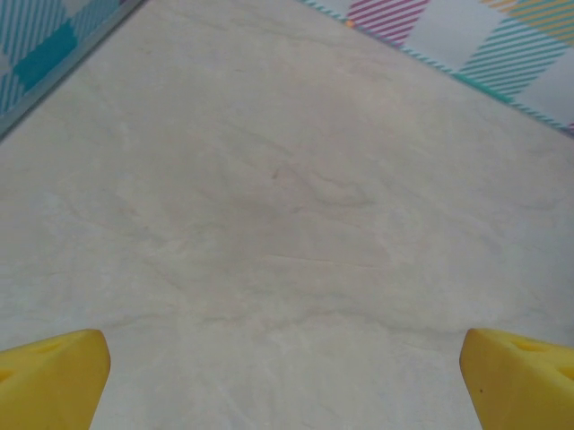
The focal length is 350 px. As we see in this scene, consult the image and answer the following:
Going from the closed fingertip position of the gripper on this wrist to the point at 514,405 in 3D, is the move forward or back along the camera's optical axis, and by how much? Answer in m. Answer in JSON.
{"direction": "back", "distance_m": 0.019}

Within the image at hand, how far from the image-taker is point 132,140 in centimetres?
32.6

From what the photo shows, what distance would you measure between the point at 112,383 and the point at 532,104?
23.42 inches

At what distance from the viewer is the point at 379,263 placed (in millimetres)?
331

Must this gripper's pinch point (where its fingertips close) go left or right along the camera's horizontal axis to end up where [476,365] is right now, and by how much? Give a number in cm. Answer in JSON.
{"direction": "right", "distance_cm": 4.8}

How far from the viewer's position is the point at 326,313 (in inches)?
11.84

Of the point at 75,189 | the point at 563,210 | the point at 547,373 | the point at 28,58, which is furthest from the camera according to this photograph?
the point at 563,210

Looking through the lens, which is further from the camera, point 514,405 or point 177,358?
point 177,358

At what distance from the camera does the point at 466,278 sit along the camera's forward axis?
1.132 ft

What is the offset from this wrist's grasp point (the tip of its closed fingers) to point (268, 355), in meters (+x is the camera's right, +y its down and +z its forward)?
(-0.011, 0.075, 0.184)

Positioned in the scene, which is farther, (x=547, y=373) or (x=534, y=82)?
(x=534, y=82)

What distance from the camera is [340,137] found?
38.2 centimetres

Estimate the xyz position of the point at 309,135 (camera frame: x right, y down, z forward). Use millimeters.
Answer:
(30, -85, 374)

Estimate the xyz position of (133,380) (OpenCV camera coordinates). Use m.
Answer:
(-0.107, 0.118, 0.250)

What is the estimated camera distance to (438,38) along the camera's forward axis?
0.46m

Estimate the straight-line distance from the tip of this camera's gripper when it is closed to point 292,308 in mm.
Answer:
208

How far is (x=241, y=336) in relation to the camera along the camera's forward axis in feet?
0.91

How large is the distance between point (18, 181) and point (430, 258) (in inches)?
14.76

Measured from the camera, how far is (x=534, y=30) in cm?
41.7

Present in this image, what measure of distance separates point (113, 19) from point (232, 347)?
0.40 meters

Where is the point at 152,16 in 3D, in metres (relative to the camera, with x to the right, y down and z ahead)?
(-0.147, -0.226, 0.394)

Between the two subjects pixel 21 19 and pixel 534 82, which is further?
pixel 534 82

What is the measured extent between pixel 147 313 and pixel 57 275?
0.07 m

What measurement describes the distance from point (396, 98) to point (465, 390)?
0.32 meters

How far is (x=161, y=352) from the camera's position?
0.857ft

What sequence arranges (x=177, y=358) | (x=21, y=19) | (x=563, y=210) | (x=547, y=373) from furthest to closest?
(x=563, y=210) → (x=21, y=19) → (x=177, y=358) → (x=547, y=373)

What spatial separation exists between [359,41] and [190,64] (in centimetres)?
22.2
